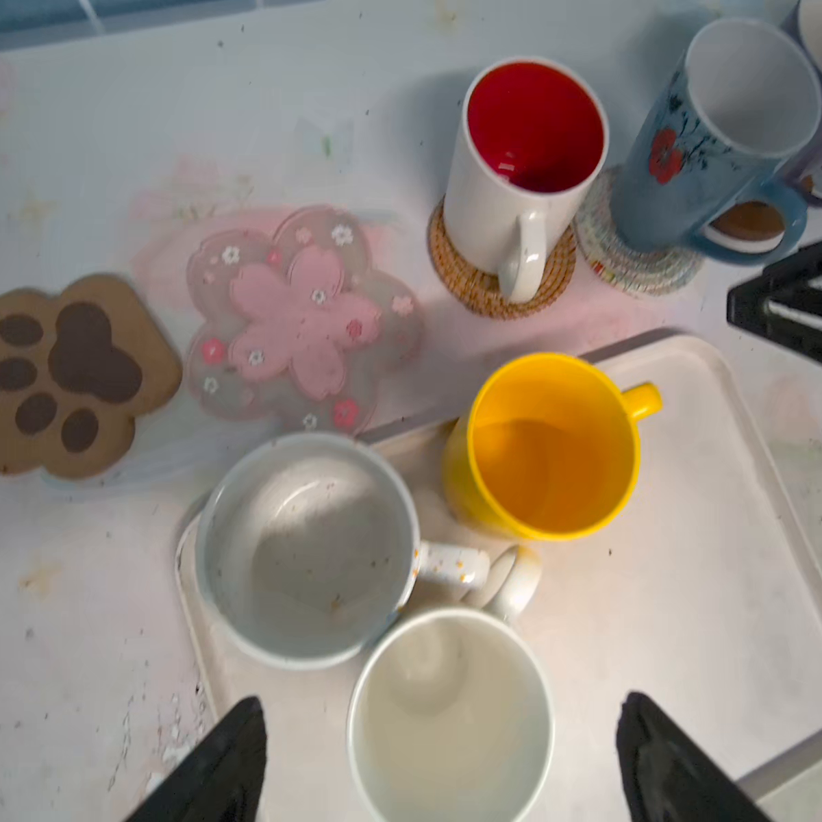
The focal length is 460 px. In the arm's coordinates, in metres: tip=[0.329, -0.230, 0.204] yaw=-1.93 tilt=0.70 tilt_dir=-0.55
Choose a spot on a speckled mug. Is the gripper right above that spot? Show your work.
Speckled mug: pixel (308, 547)
Going straight down, the gripper lands at: (407, 622)
Error right in the picture: about -0.052 m
Error up in the picture: about 0.027 m
Picture right, in the arm's axes = (cos(yaw), sin(yaw)) = (cos(-1.93), sin(-1.93)) = (-0.352, -0.936)
Picture up, in the arm's axes = (-sin(yaw), cos(yaw)) = (0.936, -0.352)
Move = error right * picture right + error up * picture up = -0.052 * (-0.352, -0.936) + 0.027 * (0.936, -0.352) = (0.044, 0.039) m
Goal = tip + move = (0.329, -0.230) + (0.044, 0.039) = (0.373, -0.191) m
Distance to move = sqrt(0.044^2 + 0.039^2) = 0.059 m
Lined up (within 0.02 m)? 0.059 >= 0.02, so no
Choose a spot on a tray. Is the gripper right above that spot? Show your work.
Tray: pixel (724, 569)
Going straight down, the gripper lands at: (407, 622)
Error right in the picture: about 0.221 m
Error up in the picture: about 0.012 m
Picture right, in the arm's axes = (cos(yaw), sin(yaw)) = (cos(-1.93), sin(-1.93)) = (-0.352, -0.936)
Picture up, in the arm's axes = (-sin(yaw), cos(yaw)) = (0.936, -0.352)
Move = error right * picture right + error up * picture up = 0.221 * (-0.352, -0.936) + 0.012 * (0.936, -0.352) = (-0.067, -0.211) m
Goal = tip + move = (0.329, -0.230) + (-0.067, -0.211) = (0.262, -0.441) m
Distance to move = sqrt((-0.067)^2 + (-0.211)^2) = 0.221 m
Lined up (within 0.02 m)? 0.221 >= 0.02, so no
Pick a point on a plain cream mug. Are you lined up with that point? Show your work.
Plain cream mug: pixel (451, 718)
Going straight down, the gripper lands at: (407, 622)
Error right in the picture: about 0.030 m
Error up in the picture: about -0.058 m
Picture right, in the arm's axes = (cos(yaw), sin(yaw)) = (cos(-1.93), sin(-1.93)) = (-0.352, -0.936)
Picture up, in the arm's axes = (-sin(yaw), cos(yaw)) = (0.936, -0.352)
Move = error right * picture right + error up * picture up = 0.030 * (-0.352, -0.936) + (-0.058) * (0.936, -0.352) = (-0.065, -0.008) m
Goal = tip + move = (0.329, -0.230) + (-0.065, -0.008) = (0.264, -0.238) m
Distance to move = sqrt((-0.065)^2 + (-0.008)^2) = 0.065 m
Lined up (within 0.02 m)? 0.065 >= 0.02, so no
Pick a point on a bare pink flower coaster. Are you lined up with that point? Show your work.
Bare pink flower coaster: pixel (303, 320)
Going straight down, the gripper lands at: (407, 622)
Error right in the picture: about -0.063 m
Error up in the picture: about 0.163 m
Picture right, in the arm's axes = (cos(yaw), sin(yaw)) = (cos(-1.93), sin(-1.93)) = (-0.352, -0.936)
Picture up, in the arm's axes = (-sin(yaw), cos(yaw)) = (0.936, -0.352)
Move = error right * picture right + error up * picture up = -0.063 * (-0.352, -0.936) + 0.163 * (0.936, -0.352) = (0.175, 0.002) m
Goal = tip + move = (0.329, -0.230) + (0.175, 0.002) = (0.504, -0.228) m
Distance to move = sqrt(0.175^2 + 0.002^2) = 0.175 m
Lined up (within 0.02 m)? 0.175 >= 0.02, so no
